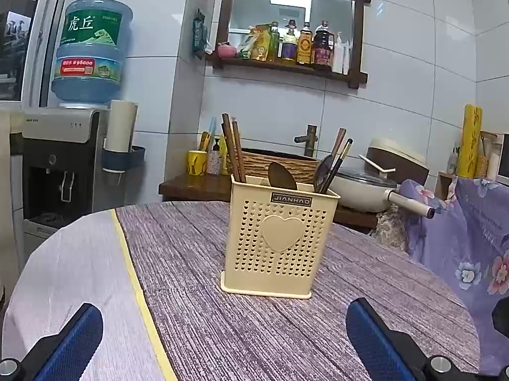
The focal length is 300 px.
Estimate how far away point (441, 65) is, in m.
1.120
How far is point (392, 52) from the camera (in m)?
1.168
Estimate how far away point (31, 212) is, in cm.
94.8
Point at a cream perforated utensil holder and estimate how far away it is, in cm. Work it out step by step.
Position in the image: (278, 229)
Edges: (228, 232), (325, 243)
Span in pixels = √((325 - 228)² + (243 - 232)²) = 98 px
Physical span ≈ 13.0 cm
Distance = focal length · physical span / span in pixels = 300 · 13.0 / 98 = 39.8 cm
